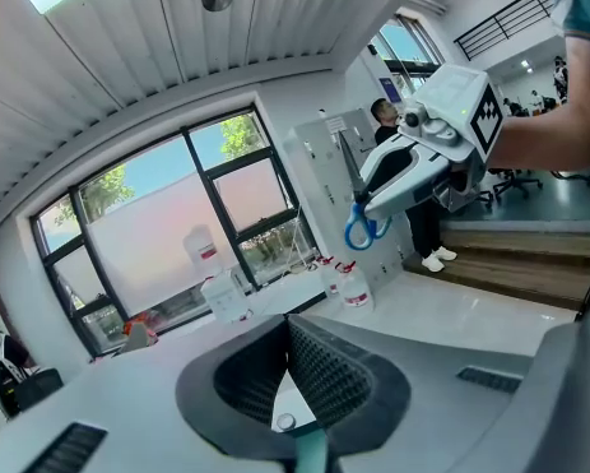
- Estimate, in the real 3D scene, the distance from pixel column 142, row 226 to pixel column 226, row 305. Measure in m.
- about 1.594 metres
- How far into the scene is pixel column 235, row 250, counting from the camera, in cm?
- about 253.2 centimetres
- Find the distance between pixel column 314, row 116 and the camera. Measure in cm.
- about 246.9 centimetres
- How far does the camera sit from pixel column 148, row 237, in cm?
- about 220.2 centimetres
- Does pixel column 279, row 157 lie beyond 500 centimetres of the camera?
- no
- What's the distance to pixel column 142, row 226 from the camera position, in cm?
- about 216.4 centimetres
